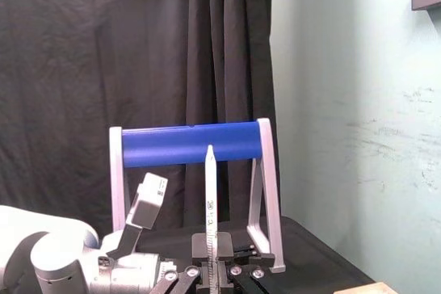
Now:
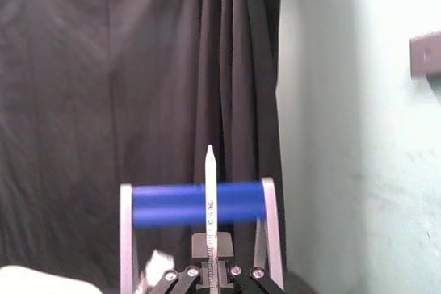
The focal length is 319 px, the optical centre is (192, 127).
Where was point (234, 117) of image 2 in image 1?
[227, 66]
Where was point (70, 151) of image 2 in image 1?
[57, 111]
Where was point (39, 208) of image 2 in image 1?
[28, 171]
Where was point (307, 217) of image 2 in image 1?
[300, 171]
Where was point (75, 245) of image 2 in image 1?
[67, 206]
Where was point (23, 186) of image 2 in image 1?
[10, 150]
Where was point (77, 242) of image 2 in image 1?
[69, 204]
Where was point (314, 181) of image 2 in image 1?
[308, 134]
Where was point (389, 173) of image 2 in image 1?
[385, 116]
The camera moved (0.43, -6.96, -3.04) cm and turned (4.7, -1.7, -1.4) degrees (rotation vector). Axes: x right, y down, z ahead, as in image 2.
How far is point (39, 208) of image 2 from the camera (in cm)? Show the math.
Same point in image 1: (28, 171)
Lens distortion: small
Without the rotation = (28, 171) rotated by (-4.7, 1.7, 1.4) degrees = (36, 193)
Parallax in y = 193 − 208 = -15 px
Pixels from centre = 193 − 127 = 66 px
Depth = (focal length × move down − pixels from centre × move ahead) / parallax = (319 × (-6.96) − 66 × (-3.04)) / (-15) = (-2220.24 − (-200.64)) / (-15) = -2019.6 / (-15) = 134.6 cm
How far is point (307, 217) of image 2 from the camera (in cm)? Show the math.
Same point in image 1: (300, 171)
Lens distortion: small
Without the rotation = (300, 171) rotated by (-4.7, 1.7, 1.4) degrees = (311, 201)
Parallax in y = 201 − 217 = -16 px
Pixels from centre = 201 − 127 = 74 px
Depth = (focal length × move down − pixels from centre × move ahead) / parallax = (319 × (-6.96) − 74 × (-3.04)) / (-16) = (-2220.24 − (-224.96)) / (-16) = -1995.28 / (-16) = 124.7 cm
